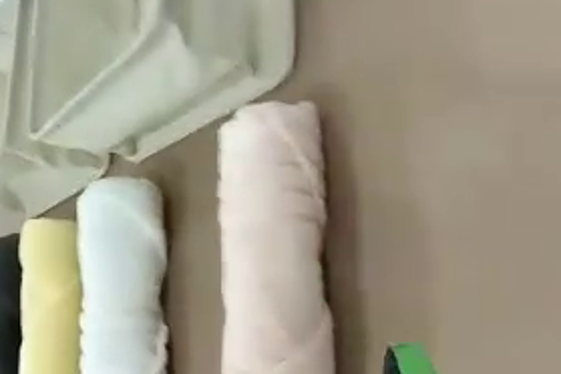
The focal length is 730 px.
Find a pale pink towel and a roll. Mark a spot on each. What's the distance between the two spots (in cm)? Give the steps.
Pale pink towel: pixel (276, 360), depth: about 45.8 cm
Roll: pixel (119, 210), depth: about 67.6 cm
Gap across the image: about 14.9 cm
Depth gap = 67.6 - 45.8 = 21.8 cm
Straight-line distance = sqrt(gap across the image^2 + depth gap^2) = sqrt(14.9^2 + 21.8^2) = 26.4 cm
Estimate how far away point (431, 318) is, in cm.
42.6
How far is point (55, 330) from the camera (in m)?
0.795
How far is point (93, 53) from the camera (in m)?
0.792
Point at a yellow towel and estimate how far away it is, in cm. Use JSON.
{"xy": [49, 240], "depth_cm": 82.4}
